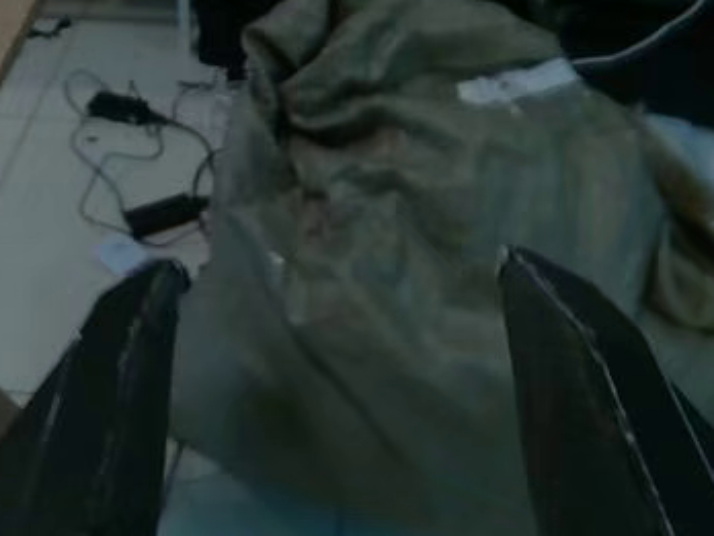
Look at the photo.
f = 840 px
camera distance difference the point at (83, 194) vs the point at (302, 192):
0.584 meters.
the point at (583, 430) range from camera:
0.086 meters.
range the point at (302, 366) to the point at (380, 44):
0.298 meters.
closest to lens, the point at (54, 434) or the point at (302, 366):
The point at (54, 434).
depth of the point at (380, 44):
0.761 meters.
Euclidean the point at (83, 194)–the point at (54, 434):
1.348 meters.
